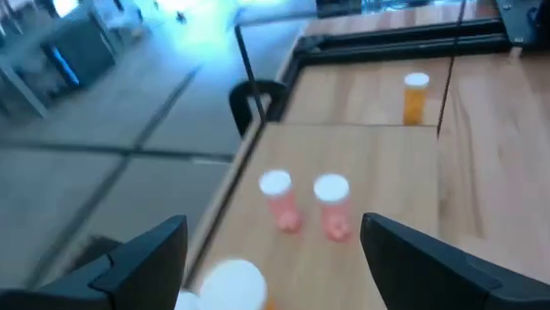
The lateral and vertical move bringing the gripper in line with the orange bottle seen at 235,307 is 2 centimetres left and 9 centimetres down.
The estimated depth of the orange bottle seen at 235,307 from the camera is 19 centimetres.
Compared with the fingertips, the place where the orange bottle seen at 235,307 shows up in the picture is lower.
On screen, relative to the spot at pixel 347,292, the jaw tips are higher.
